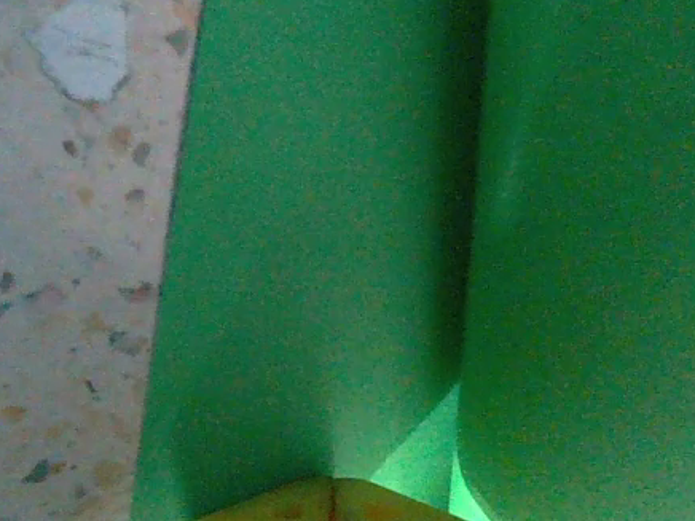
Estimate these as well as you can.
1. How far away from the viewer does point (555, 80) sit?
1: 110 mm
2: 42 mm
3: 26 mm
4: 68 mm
4: 68 mm
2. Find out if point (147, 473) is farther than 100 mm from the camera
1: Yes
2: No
2: No
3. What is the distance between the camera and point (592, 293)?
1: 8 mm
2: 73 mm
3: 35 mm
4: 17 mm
2: 73 mm
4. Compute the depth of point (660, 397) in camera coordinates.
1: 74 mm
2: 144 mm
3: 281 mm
1: 74 mm
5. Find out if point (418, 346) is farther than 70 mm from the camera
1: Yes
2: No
1: Yes
